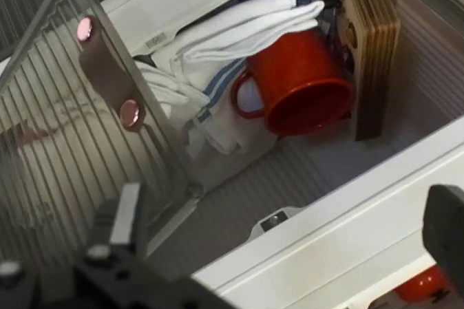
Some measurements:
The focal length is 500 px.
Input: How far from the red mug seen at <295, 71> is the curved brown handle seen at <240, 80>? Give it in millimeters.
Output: Roughly 60 millimeters.
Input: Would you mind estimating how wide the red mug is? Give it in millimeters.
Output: It measures about 112 millimeters.
